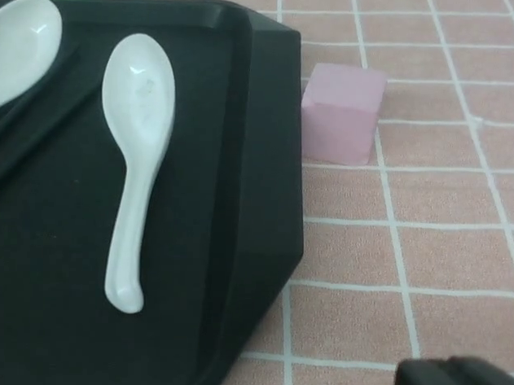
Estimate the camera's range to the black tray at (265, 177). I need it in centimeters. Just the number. 31.6
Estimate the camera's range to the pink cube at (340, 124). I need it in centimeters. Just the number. 35.5
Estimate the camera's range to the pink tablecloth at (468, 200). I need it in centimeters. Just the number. 34.6
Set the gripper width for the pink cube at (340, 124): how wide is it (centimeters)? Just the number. 3.5
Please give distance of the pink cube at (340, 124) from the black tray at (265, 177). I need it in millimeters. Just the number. 64
